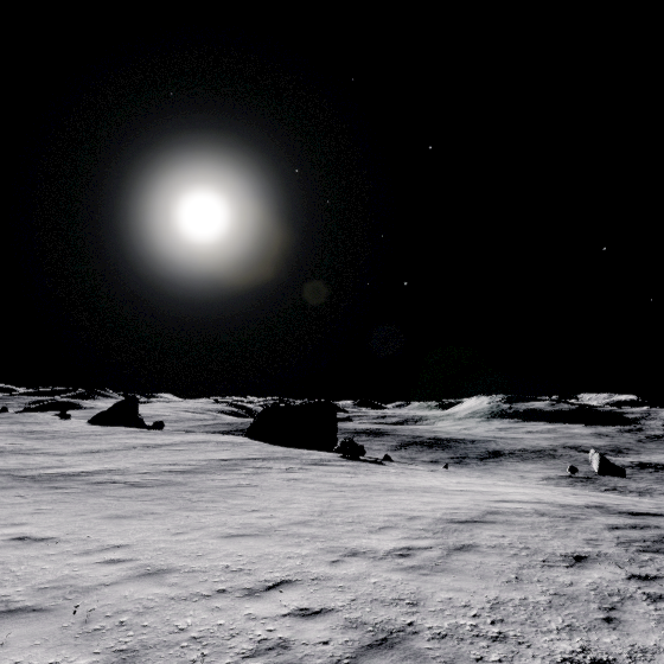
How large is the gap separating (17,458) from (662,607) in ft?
109

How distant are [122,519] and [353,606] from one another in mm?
7878

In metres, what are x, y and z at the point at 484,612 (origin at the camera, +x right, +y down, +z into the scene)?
(2.05, 3.74, 5.16)

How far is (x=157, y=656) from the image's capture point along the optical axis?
426 cm

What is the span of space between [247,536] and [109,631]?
13.6 feet

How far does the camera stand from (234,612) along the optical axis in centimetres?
515

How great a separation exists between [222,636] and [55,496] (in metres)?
12.7

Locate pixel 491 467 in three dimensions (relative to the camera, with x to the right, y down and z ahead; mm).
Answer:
(29039, 24673, 68780)

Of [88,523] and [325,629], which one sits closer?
[325,629]

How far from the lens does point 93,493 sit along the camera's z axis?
14318 mm

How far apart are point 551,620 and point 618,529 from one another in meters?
6.82

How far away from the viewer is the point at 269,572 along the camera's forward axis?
258 inches

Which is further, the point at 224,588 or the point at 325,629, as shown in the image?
the point at 224,588

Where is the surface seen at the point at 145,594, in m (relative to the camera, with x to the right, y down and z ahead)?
(-2.64, 3.74, 5.70)

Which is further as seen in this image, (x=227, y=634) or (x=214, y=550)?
(x=214, y=550)

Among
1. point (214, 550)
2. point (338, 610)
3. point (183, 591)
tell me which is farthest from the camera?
point (214, 550)

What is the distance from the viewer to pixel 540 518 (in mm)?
10726

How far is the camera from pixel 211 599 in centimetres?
554

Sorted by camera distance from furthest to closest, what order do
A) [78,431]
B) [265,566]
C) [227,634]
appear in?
1. [78,431]
2. [265,566]
3. [227,634]

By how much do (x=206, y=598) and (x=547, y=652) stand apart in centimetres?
433

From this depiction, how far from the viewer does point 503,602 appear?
17.9ft

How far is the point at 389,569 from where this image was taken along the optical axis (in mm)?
6677

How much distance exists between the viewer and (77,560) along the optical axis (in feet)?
23.9
